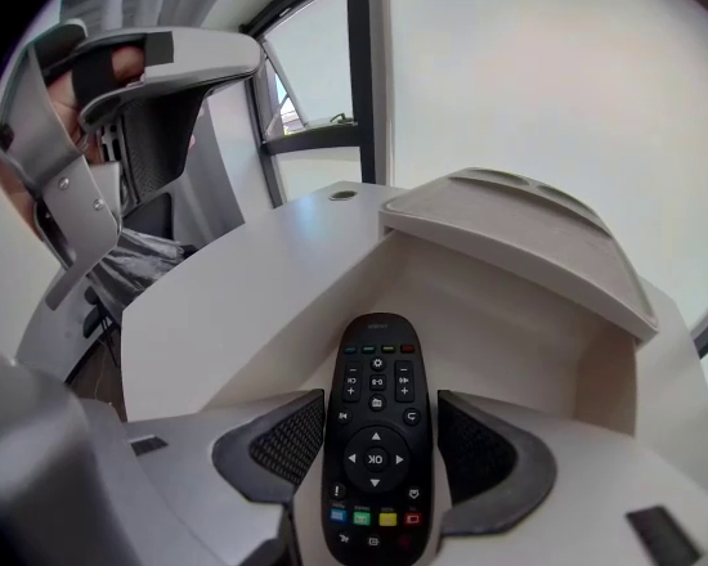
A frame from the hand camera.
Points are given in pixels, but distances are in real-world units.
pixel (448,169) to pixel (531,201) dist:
59.7 centimeters
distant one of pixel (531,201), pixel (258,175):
Pixel (258,175)
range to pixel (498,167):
49.0 centimeters
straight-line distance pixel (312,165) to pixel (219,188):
71.4 centimeters
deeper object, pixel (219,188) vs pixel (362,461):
Pixel (219,188)
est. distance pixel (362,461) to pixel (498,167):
78.3 centimeters
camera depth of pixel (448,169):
61.0 centimeters
